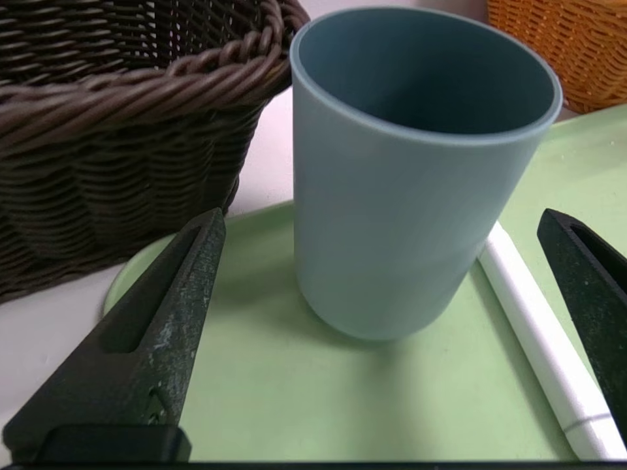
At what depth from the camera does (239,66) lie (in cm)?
11.9

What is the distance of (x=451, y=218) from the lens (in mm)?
108

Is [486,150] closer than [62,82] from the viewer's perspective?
Yes

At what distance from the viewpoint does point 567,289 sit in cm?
10.1

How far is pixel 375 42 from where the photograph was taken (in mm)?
136

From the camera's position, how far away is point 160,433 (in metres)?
0.062

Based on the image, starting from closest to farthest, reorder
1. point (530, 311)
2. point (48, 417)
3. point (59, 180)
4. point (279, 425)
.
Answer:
1. point (48, 417)
2. point (59, 180)
3. point (279, 425)
4. point (530, 311)

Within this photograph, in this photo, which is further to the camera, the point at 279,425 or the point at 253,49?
the point at 279,425

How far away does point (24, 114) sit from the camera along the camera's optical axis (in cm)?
9.9

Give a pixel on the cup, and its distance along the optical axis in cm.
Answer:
[409,170], 9.3 cm

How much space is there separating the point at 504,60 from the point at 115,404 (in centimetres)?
13.0

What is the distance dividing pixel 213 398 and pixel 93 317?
6.2cm

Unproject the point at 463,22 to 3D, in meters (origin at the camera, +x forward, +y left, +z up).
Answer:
(0.127, -0.047, 0.066)

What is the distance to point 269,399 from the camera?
15.5cm

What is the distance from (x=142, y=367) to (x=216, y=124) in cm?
7.7

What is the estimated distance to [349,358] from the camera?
16.7 centimetres

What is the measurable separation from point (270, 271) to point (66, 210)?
8.2 cm

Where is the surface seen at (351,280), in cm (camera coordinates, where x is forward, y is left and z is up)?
(13.9, -1.3, -1.5)
